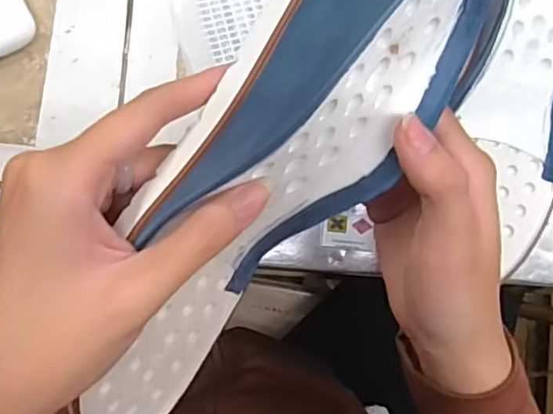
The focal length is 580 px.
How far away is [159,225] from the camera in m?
0.223

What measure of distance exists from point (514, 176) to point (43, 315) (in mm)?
313

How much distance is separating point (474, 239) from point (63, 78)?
0.270 m

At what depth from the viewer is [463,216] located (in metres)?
0.240

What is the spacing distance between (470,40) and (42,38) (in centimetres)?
27.0

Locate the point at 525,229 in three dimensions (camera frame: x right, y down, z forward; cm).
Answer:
(16.3, 1.2, 39.6)

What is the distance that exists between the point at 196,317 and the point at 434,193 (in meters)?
0.137

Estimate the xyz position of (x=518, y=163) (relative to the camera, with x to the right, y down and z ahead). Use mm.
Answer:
(161, -32, 397)

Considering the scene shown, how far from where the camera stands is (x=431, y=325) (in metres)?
0.270

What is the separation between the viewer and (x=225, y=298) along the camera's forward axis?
31.1 cm

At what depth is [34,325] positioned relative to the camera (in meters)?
0.200

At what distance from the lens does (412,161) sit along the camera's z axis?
235 millimetres

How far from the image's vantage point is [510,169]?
39.6 centimetres

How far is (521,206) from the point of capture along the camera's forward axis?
15.62 inches

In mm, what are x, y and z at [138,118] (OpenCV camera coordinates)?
(-51, -33, 211)

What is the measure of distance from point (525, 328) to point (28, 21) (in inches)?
46.48

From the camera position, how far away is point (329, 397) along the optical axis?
0.441 metres

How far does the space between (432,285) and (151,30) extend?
24.1 cm
